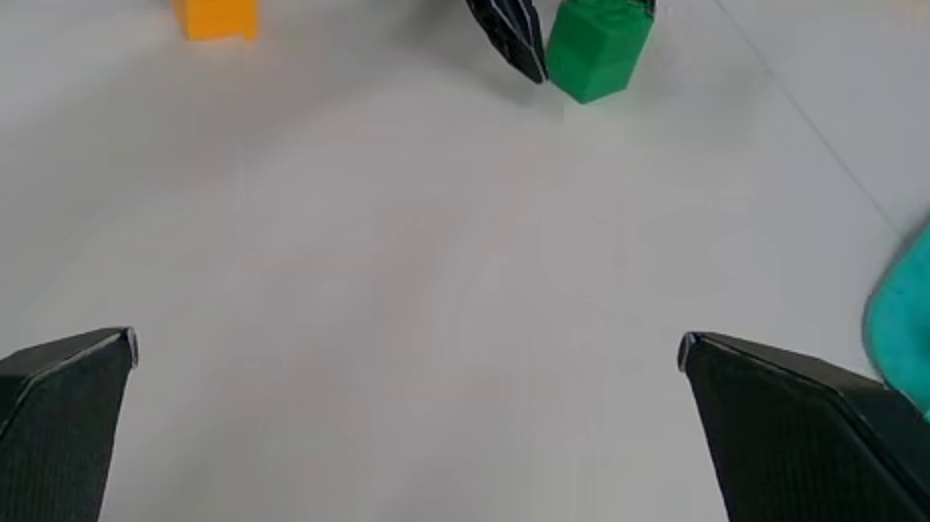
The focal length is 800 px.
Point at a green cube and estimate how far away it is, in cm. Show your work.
Pixel: (601, 25)
Endpoints: (554, 24), (636, 61)
Span in pixels = √((636 - 554)² + (61 - 24)²) = 90 px
Real span ≈ 4.2 cm
Distance = focal length · real span / span in pixels = 800 · 4.2 / 90 = 37.3 cm
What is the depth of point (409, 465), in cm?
22.4
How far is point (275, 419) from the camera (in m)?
0.23
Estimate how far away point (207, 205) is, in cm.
29.0
